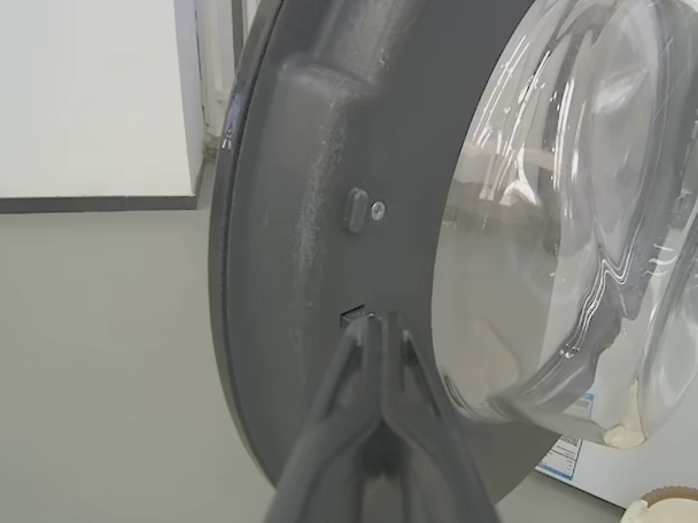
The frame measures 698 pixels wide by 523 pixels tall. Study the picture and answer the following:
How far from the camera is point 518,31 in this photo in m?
0.210

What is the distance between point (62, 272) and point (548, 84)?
1.119 metres

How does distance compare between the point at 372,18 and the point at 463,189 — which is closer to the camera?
the point at 372,18

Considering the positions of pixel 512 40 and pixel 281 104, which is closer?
pixel 281 104

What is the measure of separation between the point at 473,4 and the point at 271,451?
0.169 m

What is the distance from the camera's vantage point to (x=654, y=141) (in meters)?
0.220

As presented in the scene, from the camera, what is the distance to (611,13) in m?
0.211

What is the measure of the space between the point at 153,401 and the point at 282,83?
2.377 feet

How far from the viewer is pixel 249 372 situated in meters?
0.183

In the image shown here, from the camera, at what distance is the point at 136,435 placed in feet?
2.433

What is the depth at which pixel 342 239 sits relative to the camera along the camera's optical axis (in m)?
0.177

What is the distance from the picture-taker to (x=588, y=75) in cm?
20.7

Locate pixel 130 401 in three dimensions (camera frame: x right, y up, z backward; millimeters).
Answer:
(-298, -193, -800)

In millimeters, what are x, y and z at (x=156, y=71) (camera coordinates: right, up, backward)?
(-449, 445, -1318)

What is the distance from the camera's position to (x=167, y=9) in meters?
1.268

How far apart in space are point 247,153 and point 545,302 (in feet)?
0.409

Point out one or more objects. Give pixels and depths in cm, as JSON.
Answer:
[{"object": "open washing machine door", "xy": [354, 121], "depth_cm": 16.7}]

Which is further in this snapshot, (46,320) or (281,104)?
(46,320)
